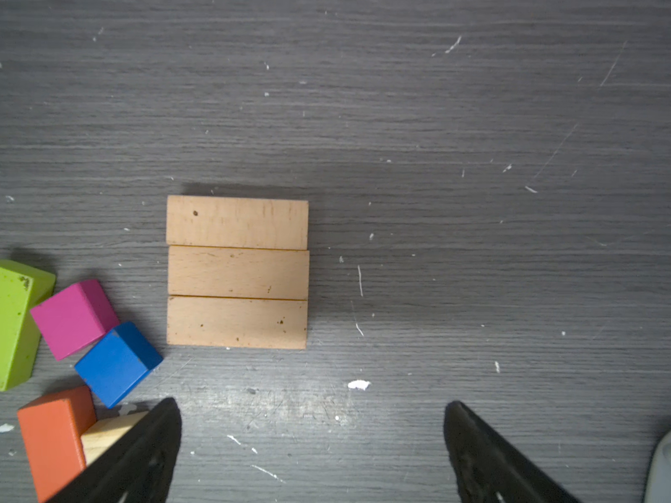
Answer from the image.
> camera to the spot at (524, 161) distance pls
6.5 in, roughly.
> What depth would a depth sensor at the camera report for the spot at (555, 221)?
Roughly 6.6 in.
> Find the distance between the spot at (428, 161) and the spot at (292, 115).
About 3.1 in.
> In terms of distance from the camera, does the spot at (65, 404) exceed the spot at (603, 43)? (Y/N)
N.
